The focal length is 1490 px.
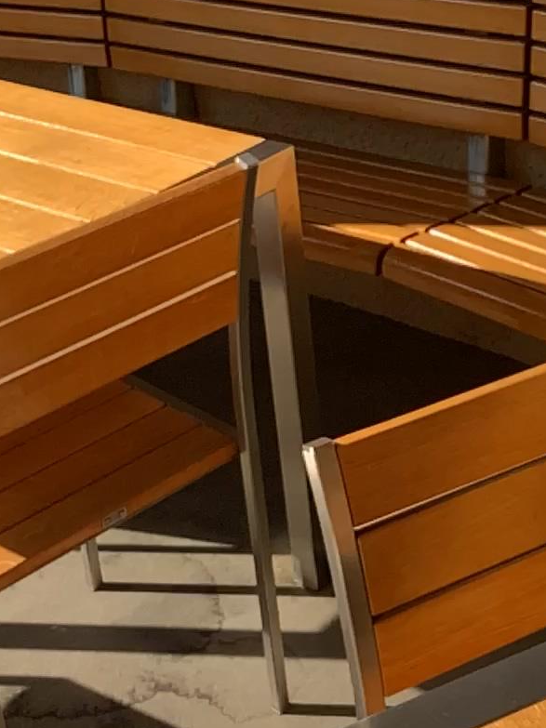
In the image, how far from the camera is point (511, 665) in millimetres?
1214

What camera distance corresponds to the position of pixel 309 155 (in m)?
2.88

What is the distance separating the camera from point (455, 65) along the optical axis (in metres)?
2.67

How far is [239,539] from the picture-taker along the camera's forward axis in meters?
2.59

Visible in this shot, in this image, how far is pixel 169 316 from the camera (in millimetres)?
1757

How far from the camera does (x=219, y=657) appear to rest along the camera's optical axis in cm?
226

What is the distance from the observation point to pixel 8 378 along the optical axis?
162 cm

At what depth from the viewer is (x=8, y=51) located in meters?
3.37

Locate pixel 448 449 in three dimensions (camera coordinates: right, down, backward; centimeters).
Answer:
(14, 7, -118)

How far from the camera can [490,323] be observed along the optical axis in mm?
2450
